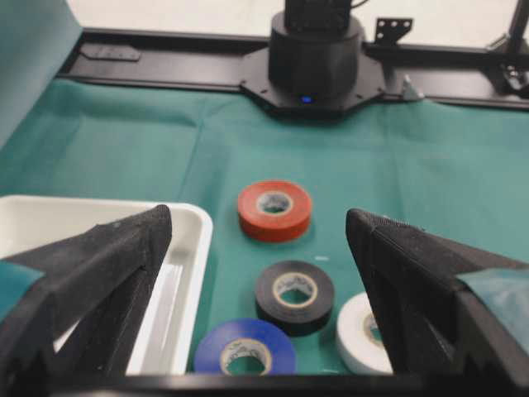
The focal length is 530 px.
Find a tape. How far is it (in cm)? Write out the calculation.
Pixel: (300, 318)
Endpoints: (255, 298), (333, 298)
Span in pixels = 333 - 255 = 78 px
Real span ≈ 6.5 cm
Depth = focal length × real span / span in pixels = 530 × 6.5 / 78 = 44.2 cm
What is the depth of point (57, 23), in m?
0.825
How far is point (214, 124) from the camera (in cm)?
68.9
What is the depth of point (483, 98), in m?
0.746
